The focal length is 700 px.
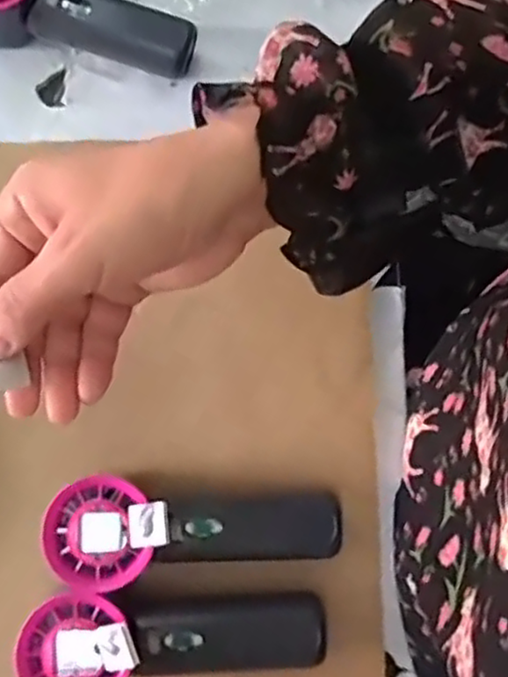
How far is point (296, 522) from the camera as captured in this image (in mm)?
398

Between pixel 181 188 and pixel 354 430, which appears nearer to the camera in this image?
pixel 181 188

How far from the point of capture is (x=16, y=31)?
0.45 m

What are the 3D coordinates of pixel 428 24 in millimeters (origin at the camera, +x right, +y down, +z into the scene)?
(72, -131, 291)

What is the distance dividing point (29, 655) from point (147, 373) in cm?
15.5

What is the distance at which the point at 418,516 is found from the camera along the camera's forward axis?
1.253 feet

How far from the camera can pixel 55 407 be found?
0.30 metres

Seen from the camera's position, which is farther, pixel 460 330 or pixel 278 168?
pixel 460 330

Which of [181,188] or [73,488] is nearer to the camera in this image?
[181,188]

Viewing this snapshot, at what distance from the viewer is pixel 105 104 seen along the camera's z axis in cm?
45.6

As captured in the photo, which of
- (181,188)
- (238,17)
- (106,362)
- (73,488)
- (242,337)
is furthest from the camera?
(238,17)

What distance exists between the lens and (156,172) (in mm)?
262

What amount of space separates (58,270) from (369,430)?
0.22 m

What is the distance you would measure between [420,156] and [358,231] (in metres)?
0.04

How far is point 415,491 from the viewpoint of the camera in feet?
1.28

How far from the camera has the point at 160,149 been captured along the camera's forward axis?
26.8 centimetres

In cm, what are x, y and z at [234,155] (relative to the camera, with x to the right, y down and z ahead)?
(-0.8, -7.1, 26.9)

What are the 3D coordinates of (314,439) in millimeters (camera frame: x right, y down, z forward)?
(34, 57, 405)

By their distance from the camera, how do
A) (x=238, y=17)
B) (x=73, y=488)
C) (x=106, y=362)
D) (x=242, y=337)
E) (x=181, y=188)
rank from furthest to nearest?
(x=238, y=17)
(x=242, y=337)
(x=73, y=488)
(x=106, y=362)
(x=181, y=188)

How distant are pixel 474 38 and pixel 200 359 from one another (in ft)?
0.70

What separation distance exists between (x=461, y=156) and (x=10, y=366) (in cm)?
21.2

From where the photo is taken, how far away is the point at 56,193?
273 millimetres

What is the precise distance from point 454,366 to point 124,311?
0.594ft
